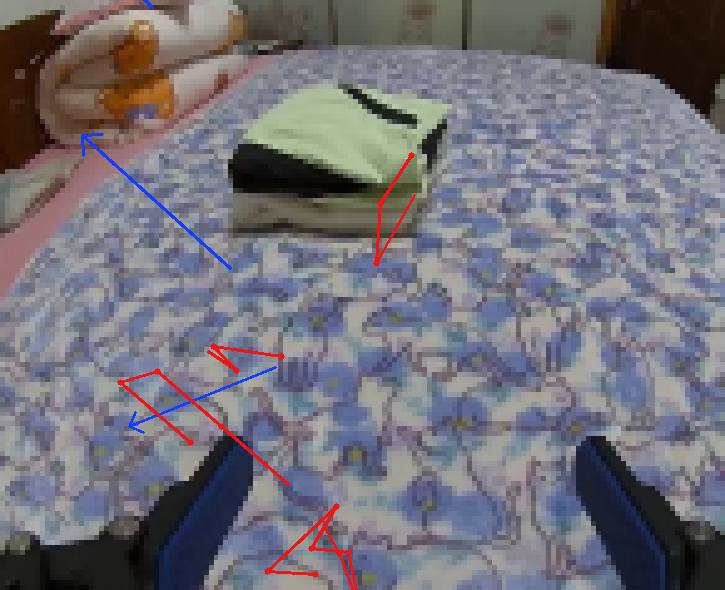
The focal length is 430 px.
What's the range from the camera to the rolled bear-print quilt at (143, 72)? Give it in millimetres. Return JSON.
{"result_mm": 938}
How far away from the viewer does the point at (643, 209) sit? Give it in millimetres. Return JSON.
{"result_mm": 554}
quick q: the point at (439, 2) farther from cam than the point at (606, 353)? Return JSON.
{"result": true}
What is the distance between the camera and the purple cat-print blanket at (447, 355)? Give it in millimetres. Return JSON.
{"result_mm": 403}
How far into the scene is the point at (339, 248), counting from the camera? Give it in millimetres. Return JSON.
{"result_mm": 548}
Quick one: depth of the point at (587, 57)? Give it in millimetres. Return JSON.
{"result_mm": 1733}
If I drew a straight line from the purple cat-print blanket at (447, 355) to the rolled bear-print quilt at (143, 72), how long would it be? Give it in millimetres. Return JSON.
{"result_mm": 1101}
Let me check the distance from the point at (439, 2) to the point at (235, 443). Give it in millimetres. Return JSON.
{"result_mm": 2300}
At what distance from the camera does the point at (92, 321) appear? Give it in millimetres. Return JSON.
{"result_mm": 486}
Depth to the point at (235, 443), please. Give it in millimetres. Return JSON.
{"result_mm": 115}
